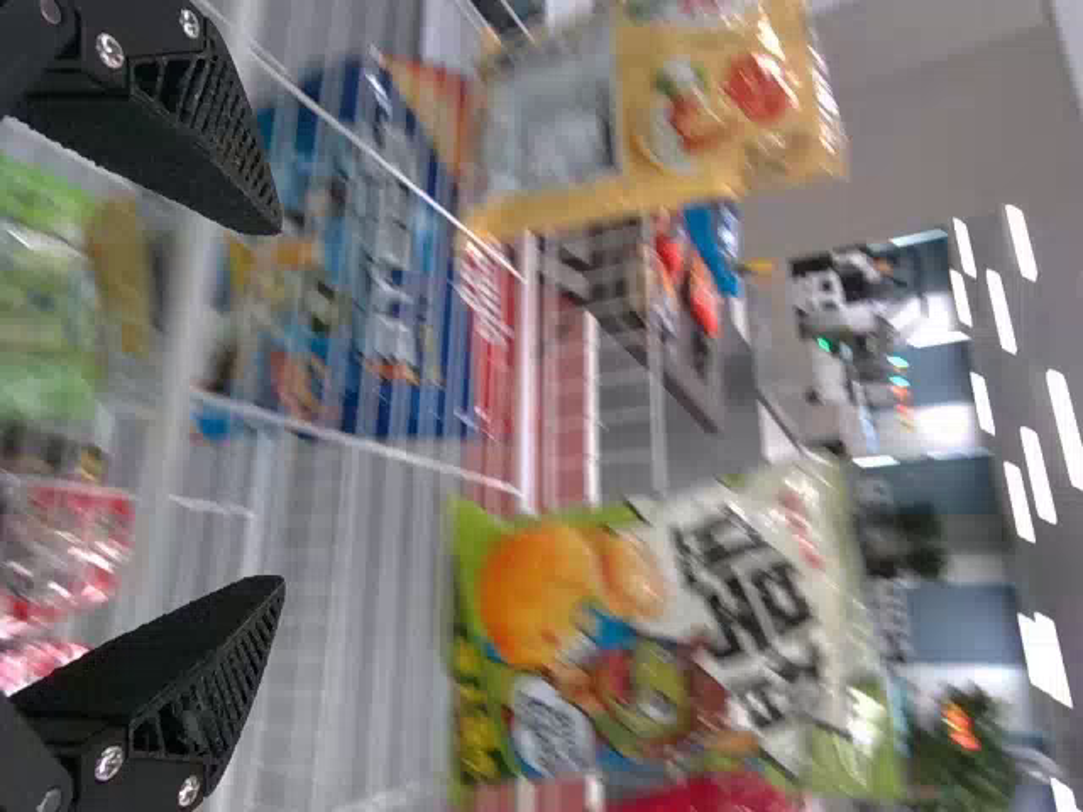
Q: Not the length, the width: how wide is the snack bag at <645, 641>?
A: ~13.3 cm
Q: Need the snack bag at <645, 641>'s length.
A: ~21.1 cm
